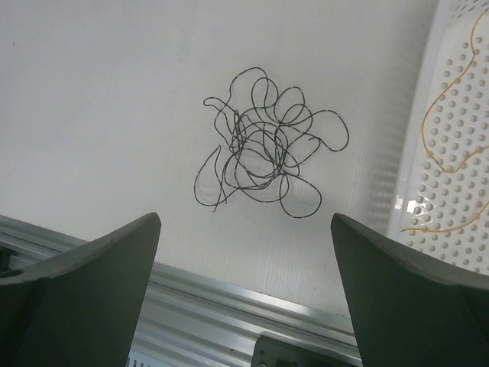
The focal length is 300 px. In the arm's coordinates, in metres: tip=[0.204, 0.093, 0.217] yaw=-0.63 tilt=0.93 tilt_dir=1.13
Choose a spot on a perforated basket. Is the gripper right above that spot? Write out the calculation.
Perforated basket: at (450, 92)
Going straight down, the gripper lands at: (289, 204)
Offset right in the image ≈ 0.165 m
Offset up in the image ≈ 0.114 m
Image right, in the arm's axes = (cos(yaw), sin(yaw)) = (cos(-0.63), sin(-0.63)) = (0.808, -0.589)
Image up, in the arm's axes = (-sin(yaw), cos(yaw)) = (0.589, 0.808)
Move = offset right · image right + offset up · image up = 0.165 · (0.808, -0.589) + 0.114 · (0.589, 0.808) = (0.200, -0.005) m
Goal = tip + move = (0.204, 0.093) + (0.200, -0.005) = (0.404, 0.088) m
Distance to move = √(0.200² + (-0.005)²) = 0.200 m
Lined up (within 0.02 m)? 0.200 ≥ 0.02, so no
